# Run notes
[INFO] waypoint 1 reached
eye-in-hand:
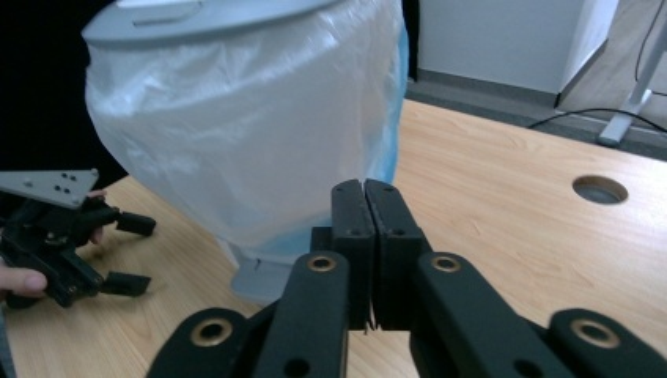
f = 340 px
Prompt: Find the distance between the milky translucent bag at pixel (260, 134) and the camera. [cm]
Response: ~18.6 centimetres.

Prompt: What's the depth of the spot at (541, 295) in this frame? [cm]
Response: ~29.0 centimetres.

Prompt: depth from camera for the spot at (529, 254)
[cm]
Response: ~32.2 centimetres.

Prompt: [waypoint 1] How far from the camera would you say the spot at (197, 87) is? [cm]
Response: ~17.2 centimetres.

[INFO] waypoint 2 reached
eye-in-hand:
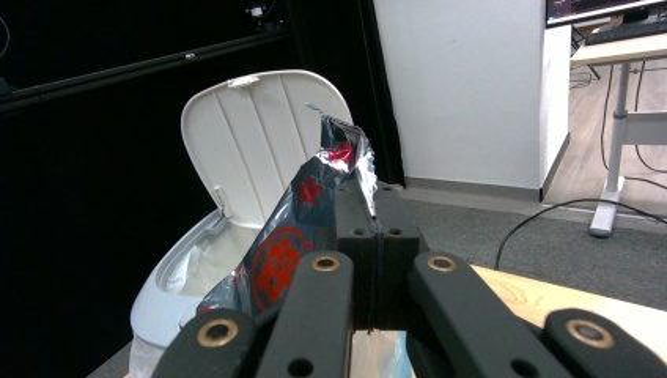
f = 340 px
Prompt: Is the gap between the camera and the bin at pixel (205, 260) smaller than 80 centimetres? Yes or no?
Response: Yes.

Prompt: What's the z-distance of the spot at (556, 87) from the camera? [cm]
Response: ~167.2 centimetres.

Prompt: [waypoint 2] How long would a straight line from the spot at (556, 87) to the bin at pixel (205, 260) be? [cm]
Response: ~190.1 centimetres.

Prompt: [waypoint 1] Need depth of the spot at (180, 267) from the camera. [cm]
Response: ~38.1 centimetres.

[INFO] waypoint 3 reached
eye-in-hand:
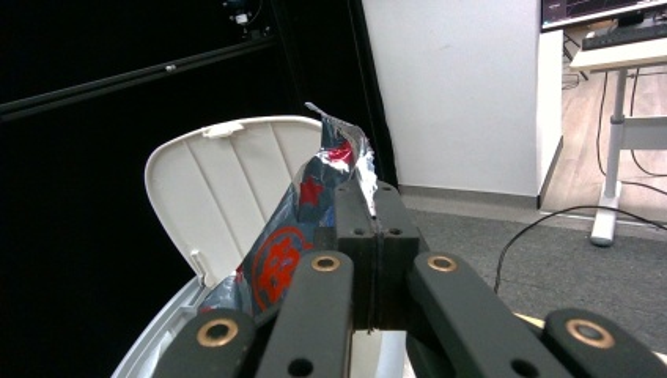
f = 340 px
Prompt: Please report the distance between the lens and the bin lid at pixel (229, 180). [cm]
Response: ~24.3 centimetres.

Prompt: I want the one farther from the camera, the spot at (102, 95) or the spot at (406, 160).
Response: The spot at (406, 160).

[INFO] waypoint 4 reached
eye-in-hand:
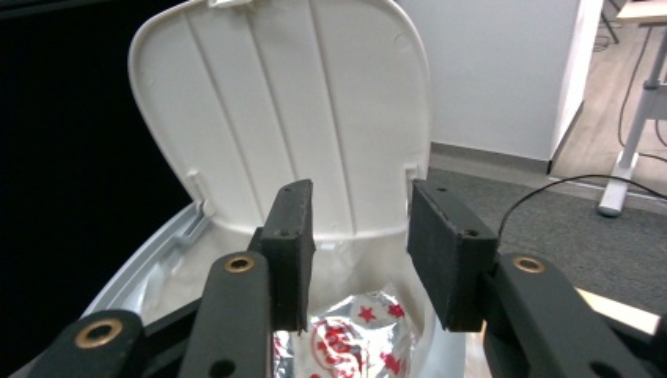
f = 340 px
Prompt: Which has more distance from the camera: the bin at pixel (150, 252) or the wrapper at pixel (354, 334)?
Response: The wrapper.

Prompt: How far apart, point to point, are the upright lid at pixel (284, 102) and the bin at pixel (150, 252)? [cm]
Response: ~12.4 centimetres.

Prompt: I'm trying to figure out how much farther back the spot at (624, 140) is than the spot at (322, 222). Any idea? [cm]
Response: ~144.7 centimetres.

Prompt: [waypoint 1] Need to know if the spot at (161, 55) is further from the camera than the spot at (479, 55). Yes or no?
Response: No.

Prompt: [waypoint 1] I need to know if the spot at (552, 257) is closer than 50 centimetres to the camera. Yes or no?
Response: Yes.

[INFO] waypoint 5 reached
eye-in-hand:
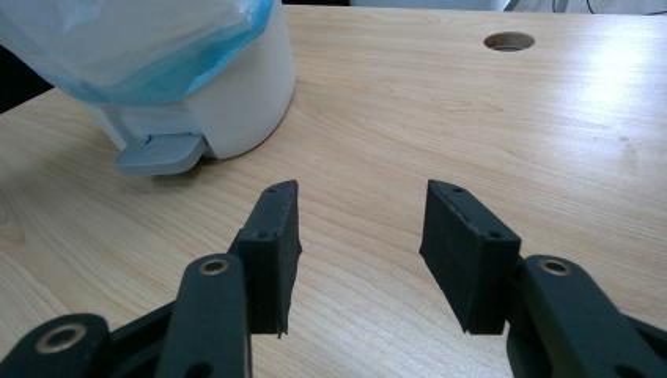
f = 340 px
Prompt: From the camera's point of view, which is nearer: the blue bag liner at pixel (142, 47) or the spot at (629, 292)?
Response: The spot at (629, 292).

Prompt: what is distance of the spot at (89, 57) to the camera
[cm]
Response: ~19.9 centimetres.

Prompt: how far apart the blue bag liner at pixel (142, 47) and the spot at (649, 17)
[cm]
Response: ~46.8 centimetres.

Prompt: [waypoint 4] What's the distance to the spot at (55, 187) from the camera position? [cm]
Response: ~96.4 centimetres.

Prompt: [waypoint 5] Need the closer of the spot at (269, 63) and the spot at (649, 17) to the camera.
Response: The spot at (269, 63).

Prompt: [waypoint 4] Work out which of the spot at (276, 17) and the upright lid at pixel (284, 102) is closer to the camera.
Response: The spot at (276, 17).

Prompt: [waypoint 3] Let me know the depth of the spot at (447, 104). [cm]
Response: ~162.8 centimetres.

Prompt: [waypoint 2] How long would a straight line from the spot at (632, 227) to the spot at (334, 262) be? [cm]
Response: ~177.8 centimetres.

